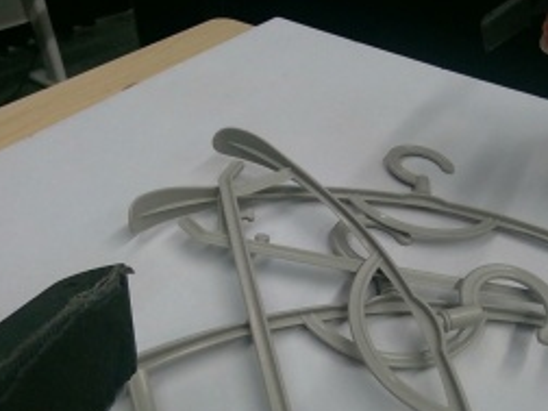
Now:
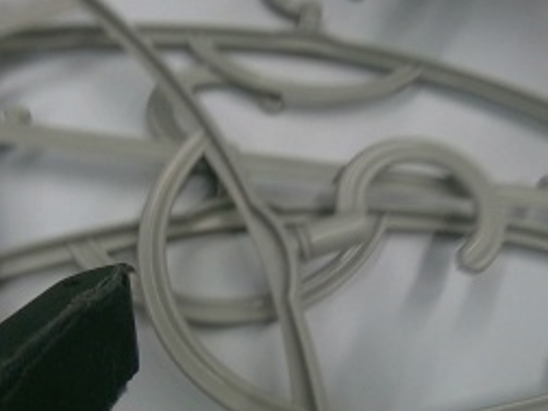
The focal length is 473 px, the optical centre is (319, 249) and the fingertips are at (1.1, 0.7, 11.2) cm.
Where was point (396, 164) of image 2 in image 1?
[492, 279]
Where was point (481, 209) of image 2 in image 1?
out of view
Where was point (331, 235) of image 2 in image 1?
[463, 316]
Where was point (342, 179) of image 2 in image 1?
[463, 285]
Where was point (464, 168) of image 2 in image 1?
[537, 284]
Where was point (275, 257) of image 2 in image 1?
[429, 327]
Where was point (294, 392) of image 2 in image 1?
[451, 404]
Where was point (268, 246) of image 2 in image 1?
[425, 320]
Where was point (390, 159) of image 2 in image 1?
[490, 275]
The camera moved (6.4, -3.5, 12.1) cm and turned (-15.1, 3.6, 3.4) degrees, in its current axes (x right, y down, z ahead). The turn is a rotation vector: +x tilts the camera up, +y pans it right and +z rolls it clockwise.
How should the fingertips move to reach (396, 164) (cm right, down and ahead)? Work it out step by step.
Same point in image 1: (492, 279)
Lens distortion: small
Without the rotation = (492, 279) rotated by (15.1, -3.6, -3.4) degrees = (460, 144)
Parallax in x = 460 - 396 = 64 px
Pixels from centre = 460 - 319 = 141 px
Depth = (focal length × move right - pixels from centre × move ahead) / parallax = (473 × 6.4 - 141 × 12.1) / 64 = (3027.2 - 1706.1) / 64 = 1321.1 / 64 = 20.6 cm
Right of the camera = (x - centre x) × depth / focal length = (396 - 319) × 20.6 / 473 = 3.4 cm
Down from the camera = (y - centre y) × depth / focal length = (164 - 249) × 20.6 / 473 = -3.7 cm
From the fingertips = (right, down, depth) - fingertips = (3.4, -3.7, 20.6) - (1.1, 0.7, 11.2) = (2.3, -4.4, 9.4) cm
Between the fingers? no
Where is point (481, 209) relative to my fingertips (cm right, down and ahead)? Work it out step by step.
Same point in image 1: out of view, so can't triangulate
Depth by eye ≈ 18.4 cm
Right of the camera = (x - centre x) × depth / focal length = (481 - 319) × 18.4 / 473 = 6.3 cm
Down from the camera = (y - centre y) × depth / focal length = (209 - 249) × 18.4 / 473 = -1.6 cm
From the fingertips = (right, down, depth) - fingertips = (6.3, -1.6, 18.4) - (1.1, 0.7, 11.2) = (5.2, -2.3, 7.2) cm
Between the fingers? no
